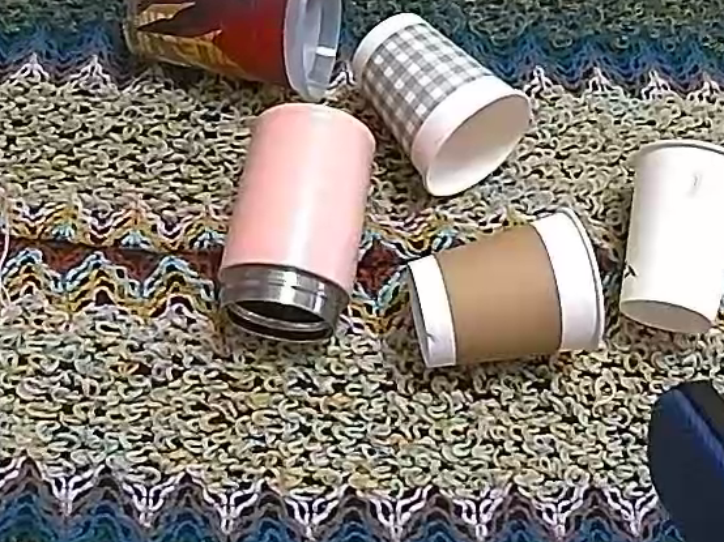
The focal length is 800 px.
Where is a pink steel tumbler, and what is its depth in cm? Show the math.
Pixel: (296, 218)
Edges: (231, 209), (362, 235)
Apparent size = sqrt((362 - 231)**2 + (235 - 209)**2) = 134 px
Physical size ~ 6.4 cm
Depth = focal length * physical size / apparent size = 800 * 6.4 / 134 = 38.2 cm
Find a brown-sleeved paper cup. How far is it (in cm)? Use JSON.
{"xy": [510, 286], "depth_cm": 35.8}
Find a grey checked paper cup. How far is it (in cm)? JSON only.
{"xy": [438, 99], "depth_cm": 40.5}
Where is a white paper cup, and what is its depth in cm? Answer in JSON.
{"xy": [684, 234], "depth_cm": 37.5}
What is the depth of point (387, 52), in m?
0.434
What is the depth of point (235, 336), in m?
0.406
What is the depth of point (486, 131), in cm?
42.3
